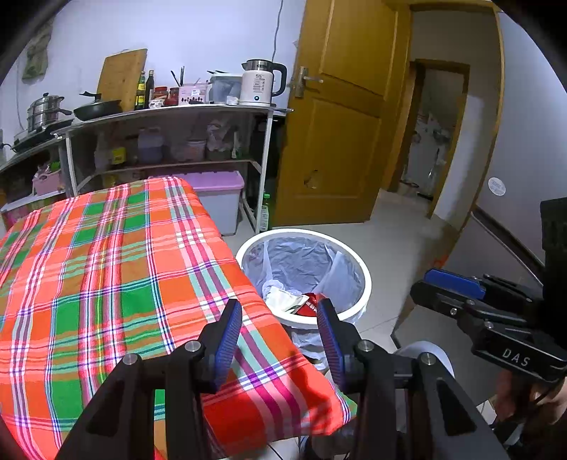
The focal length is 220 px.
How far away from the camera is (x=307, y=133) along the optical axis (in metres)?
1.081

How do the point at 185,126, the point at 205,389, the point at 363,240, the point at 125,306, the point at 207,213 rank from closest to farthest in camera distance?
the point at 205,389 → the point at 125,306 → the point at 207,213 → the point at 185,126 → the point at 363,240

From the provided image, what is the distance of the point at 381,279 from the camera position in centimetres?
113.3

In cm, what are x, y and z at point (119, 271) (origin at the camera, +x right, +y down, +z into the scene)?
(-22.0, 3.3, 23.6)

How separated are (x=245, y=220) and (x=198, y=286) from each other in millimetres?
1190

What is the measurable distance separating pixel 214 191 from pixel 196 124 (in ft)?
1.766

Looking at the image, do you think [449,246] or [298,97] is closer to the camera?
[298,97]

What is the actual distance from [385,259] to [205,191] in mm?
1141

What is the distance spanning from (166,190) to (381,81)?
4.578 ft

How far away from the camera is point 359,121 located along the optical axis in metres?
1.126

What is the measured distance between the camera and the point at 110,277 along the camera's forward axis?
225mm

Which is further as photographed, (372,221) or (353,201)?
(372,221)

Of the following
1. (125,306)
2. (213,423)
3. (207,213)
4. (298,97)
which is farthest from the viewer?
(298,97)

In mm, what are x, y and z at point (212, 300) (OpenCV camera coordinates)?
(-78, 60, 234)

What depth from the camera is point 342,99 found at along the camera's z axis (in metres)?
1.005

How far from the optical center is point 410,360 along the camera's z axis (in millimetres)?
68

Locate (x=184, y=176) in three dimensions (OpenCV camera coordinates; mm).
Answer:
(-541, -398, 1083)

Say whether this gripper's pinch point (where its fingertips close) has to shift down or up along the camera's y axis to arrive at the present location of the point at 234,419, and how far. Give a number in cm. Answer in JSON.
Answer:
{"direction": "down", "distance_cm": 10.4}

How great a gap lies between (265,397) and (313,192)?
1.284 metres

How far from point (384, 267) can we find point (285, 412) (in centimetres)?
124.7

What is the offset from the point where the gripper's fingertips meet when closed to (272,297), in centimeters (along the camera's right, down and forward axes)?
(-1.7, 6.9, 30.9)

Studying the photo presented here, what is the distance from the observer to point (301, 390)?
16.8cm

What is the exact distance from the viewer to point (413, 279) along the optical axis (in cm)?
116.1

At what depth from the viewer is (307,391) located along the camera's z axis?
0.170m

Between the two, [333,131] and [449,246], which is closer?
[333,131]

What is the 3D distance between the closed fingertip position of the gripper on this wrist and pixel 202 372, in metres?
0.072

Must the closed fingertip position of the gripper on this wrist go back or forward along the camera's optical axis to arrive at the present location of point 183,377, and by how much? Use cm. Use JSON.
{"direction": "back", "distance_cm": 7.3}
